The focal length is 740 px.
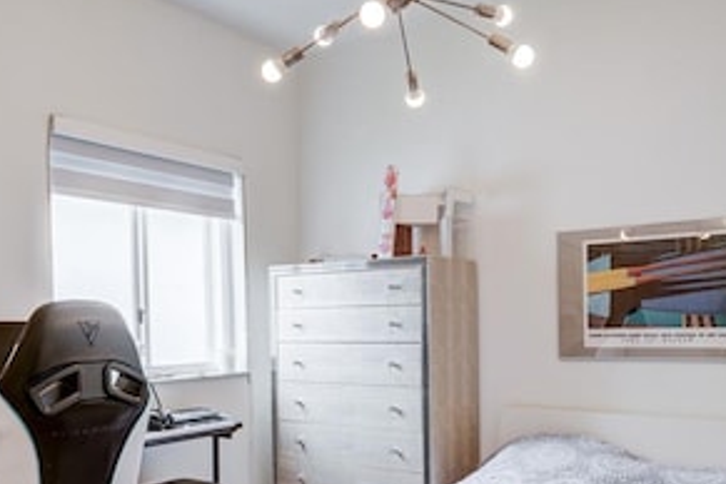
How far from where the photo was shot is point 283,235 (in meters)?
4.51

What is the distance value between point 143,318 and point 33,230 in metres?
0.75

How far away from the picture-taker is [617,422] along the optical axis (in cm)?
333

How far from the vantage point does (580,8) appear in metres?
3.74

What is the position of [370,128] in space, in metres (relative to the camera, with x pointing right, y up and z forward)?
(0.04, 0.63, 4.38)

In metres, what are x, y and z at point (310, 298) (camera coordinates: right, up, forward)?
(-0.28, -0.31, 3.89)

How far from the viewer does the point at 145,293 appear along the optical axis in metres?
3.79

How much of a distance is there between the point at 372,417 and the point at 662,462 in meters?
1.35

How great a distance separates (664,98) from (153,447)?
9.44 ft

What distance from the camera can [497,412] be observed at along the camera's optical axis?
3738mm

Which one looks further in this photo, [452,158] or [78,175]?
[452,158]

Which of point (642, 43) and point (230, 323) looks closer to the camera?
point (642, 43)

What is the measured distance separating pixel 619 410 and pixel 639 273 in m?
0.65

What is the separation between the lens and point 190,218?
4072 millimetres

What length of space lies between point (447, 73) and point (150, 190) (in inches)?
66.4

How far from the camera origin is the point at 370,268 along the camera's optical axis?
370cm

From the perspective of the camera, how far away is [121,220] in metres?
3.71

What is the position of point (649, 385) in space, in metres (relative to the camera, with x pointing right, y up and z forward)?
(1.32, -0.67, 3.35)

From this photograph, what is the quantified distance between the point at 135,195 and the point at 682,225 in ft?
8.44

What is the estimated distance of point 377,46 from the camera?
4.38 metres
